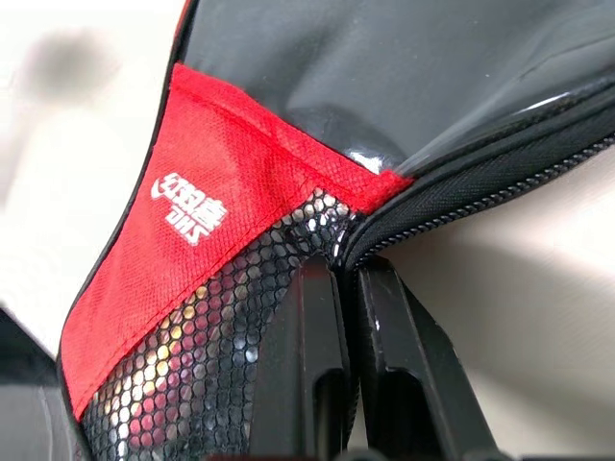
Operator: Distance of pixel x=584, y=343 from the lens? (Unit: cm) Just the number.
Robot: 8.2
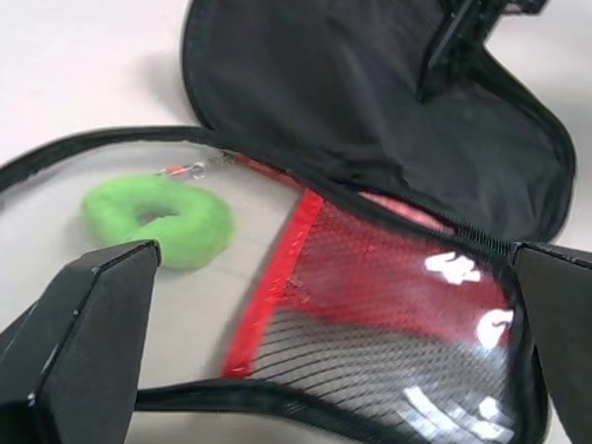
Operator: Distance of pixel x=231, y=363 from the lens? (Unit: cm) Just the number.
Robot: 21.7
